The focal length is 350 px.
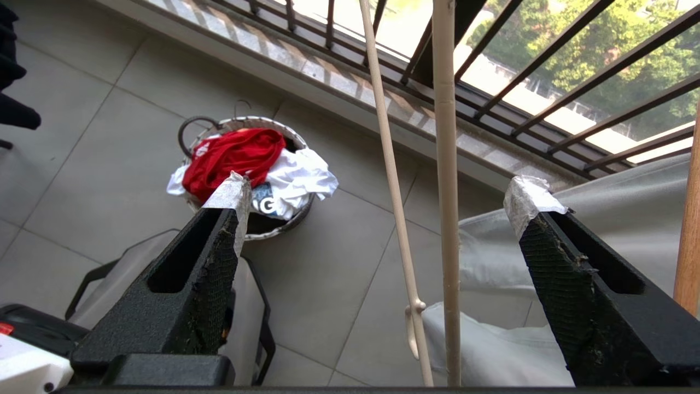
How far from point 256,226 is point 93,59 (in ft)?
3.379

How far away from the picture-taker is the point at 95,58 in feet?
4.536

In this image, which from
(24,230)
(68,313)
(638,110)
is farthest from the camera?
(24,230)

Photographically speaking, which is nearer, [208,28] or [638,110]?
[638,110]

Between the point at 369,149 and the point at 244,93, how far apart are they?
0.542 m

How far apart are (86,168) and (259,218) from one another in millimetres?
805

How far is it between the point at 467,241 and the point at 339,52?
682mm

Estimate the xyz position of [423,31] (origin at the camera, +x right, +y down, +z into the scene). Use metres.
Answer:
(0.194, -0.440, 0.952)

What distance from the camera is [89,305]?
99.8 cm

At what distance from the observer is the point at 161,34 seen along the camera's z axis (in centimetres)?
140.3

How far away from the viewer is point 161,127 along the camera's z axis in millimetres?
1361

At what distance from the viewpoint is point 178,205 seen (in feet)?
4.327

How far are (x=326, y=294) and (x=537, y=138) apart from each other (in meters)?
0.893

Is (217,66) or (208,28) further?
(217,66)

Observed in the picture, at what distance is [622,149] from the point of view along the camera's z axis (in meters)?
1.063

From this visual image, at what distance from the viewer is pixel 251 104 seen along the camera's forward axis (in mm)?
1403

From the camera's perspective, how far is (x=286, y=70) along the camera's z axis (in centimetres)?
117.0

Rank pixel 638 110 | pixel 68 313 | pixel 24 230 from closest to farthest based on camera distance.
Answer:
1. pixel 638 110
2. pixel 68 313
3. pixel 24 230

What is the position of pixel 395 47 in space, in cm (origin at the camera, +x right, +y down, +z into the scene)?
(13.5, -44.9, 107.9)

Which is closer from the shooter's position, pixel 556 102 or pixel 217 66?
pixel 556 102

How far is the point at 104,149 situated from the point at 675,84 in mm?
1711

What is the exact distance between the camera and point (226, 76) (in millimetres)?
1412

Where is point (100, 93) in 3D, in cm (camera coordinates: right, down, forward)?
(-96.6, -39.2, 136.2)
